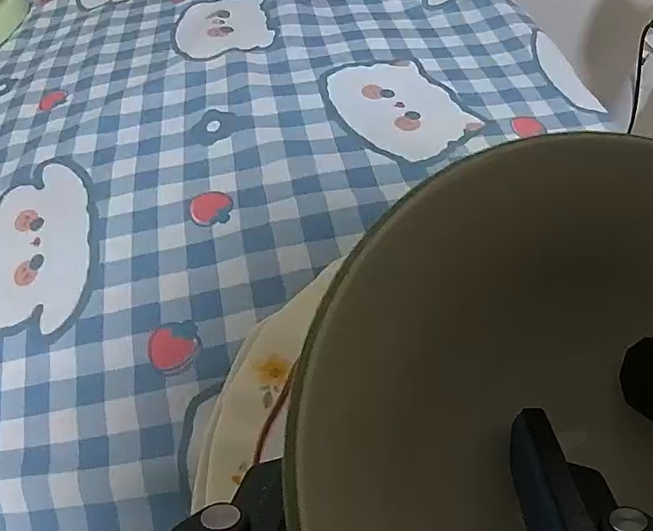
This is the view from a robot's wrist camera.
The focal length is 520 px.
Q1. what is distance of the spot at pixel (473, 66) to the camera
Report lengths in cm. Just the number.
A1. 33.6

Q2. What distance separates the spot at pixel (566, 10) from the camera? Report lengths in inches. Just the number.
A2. 24.8

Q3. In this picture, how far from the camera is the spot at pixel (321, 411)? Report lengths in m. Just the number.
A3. 0.075

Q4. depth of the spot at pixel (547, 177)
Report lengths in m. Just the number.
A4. 0.099

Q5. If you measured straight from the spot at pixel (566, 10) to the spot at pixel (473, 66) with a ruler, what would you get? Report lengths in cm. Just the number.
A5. 44.1

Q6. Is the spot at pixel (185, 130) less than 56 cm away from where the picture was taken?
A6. yes

